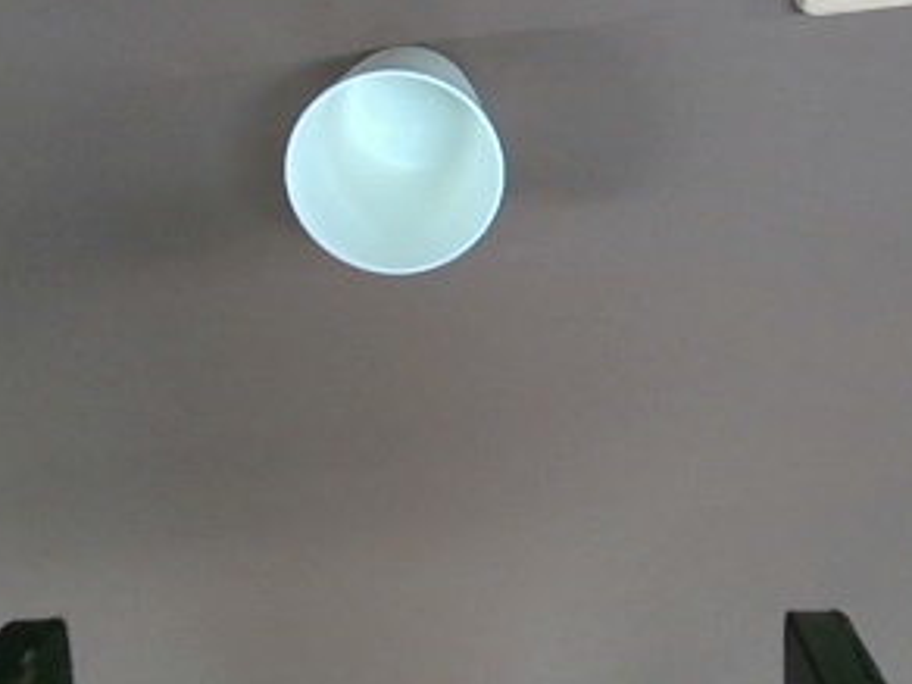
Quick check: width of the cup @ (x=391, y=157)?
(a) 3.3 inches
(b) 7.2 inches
a

